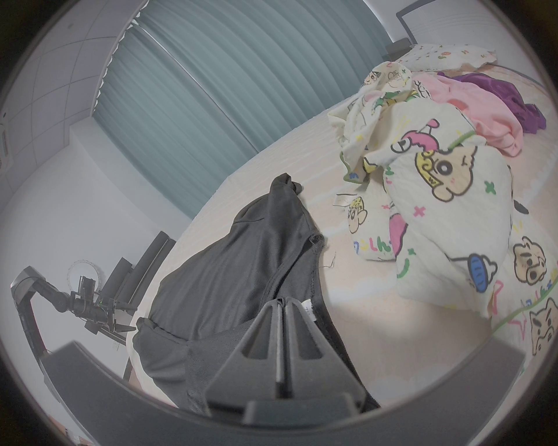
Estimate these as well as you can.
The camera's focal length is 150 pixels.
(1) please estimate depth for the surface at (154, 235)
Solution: 180.2 cm
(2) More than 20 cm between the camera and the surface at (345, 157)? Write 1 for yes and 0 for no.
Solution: 0
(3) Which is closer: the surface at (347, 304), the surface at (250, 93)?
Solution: the surface at (347, 304)
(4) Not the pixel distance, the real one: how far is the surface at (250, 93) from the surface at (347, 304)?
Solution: 163.7 cm
